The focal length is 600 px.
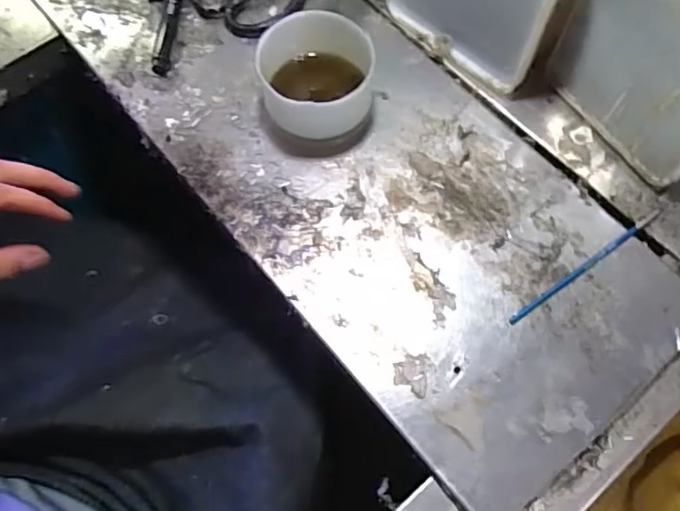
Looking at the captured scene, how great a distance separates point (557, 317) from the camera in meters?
0.440

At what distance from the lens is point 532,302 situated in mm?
444

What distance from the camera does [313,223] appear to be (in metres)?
0.473

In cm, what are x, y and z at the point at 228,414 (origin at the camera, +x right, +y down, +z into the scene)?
(-9.3, 13.2, 49.8)

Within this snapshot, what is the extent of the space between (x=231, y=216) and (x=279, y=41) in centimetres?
15.2

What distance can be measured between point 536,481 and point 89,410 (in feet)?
1.136

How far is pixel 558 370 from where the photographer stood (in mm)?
427

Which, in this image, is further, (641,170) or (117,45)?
(117,45)

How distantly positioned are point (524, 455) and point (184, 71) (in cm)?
42.0

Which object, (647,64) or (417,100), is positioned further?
(417,100)

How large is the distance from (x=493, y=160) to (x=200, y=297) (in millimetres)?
331

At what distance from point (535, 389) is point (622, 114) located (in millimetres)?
229

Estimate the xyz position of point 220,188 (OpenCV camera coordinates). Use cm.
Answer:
(-9.7, -5.4, 48.8)

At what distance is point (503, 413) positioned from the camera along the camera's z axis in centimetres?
41.5

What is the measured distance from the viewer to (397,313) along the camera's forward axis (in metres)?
0.443

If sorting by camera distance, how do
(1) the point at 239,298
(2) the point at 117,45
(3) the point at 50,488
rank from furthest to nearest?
(1) the point at 239,298 > (2) the point at 117,45 > (3) the point at 50,488

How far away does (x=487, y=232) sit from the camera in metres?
0.467

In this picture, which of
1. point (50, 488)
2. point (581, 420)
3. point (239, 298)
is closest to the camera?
point (581, 420)

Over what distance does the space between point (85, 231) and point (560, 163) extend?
1.720ft

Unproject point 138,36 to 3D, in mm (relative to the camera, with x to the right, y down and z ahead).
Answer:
(-187, -203, 556)

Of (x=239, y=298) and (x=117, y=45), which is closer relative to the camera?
(x=117, y=45)

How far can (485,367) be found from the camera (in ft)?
1.407

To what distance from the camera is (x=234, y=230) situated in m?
0.474
